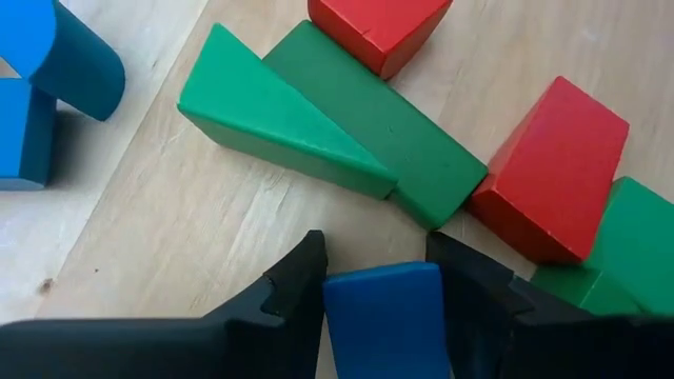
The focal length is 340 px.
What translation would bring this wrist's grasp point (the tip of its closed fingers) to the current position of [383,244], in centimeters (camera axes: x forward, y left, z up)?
(-0.2, -0.4, 0.3)

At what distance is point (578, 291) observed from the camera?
0.086 meters

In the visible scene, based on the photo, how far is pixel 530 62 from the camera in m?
0.117

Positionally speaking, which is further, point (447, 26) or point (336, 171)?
point (447, 26)

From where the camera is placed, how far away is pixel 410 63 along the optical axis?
11.6 centimetres

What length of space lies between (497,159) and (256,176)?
2.96 inches

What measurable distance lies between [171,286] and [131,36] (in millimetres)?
87

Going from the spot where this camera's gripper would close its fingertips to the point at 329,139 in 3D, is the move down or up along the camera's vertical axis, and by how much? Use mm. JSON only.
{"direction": "up", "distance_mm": 32}

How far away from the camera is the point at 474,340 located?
0.228ft

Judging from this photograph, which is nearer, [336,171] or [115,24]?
[336,171]

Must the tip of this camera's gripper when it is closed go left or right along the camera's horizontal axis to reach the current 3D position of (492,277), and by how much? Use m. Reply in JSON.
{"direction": "right", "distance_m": 0.023}

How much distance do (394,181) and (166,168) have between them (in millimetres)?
74

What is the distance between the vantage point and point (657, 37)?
0.118 meters

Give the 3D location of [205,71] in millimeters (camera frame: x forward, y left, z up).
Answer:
(85, 34, 31)

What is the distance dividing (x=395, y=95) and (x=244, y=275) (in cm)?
7.1

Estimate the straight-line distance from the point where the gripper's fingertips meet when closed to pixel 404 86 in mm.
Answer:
56

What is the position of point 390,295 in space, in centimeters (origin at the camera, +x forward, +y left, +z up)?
(8.3, -1.2, -2.5)

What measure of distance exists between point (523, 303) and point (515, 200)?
3.1 cm

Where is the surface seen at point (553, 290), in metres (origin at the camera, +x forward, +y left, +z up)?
(0.093, -0.059, -0.027)

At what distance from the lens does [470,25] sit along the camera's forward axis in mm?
119

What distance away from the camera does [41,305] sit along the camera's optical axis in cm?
10.4

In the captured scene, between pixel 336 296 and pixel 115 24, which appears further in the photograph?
pixel 115 24

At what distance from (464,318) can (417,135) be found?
50 millimetres

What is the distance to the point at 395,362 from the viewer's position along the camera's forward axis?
8.4cm

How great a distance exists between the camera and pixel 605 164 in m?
0.095
